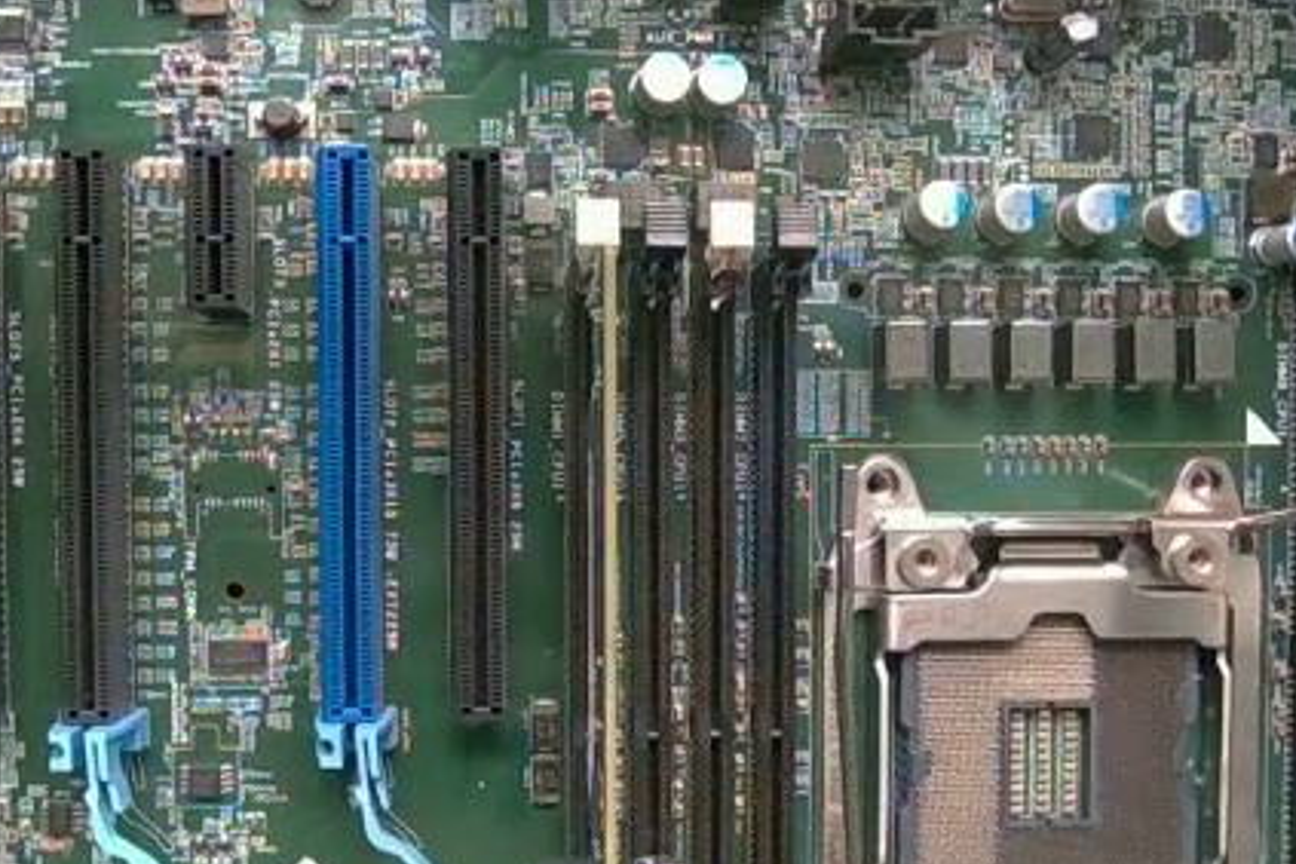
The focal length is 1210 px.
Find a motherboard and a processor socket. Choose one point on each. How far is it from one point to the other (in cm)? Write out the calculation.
Motherboard: pixel (510, 393), depth: about 19.8 cm
Processor socket: pixel (1040, 687), depth: about 20.2 cm
Difference across the image: about 10.1 cm
Depth difference = 20.2 - 19.8 = 0.4 cm
Total distance = sqrt(difference across the image^2 + depth difference^2) = sqrt(10.1^2 + 0.4^2) = 10.1 cm
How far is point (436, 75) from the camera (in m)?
0.198
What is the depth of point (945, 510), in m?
0.203
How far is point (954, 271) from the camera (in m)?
0.202
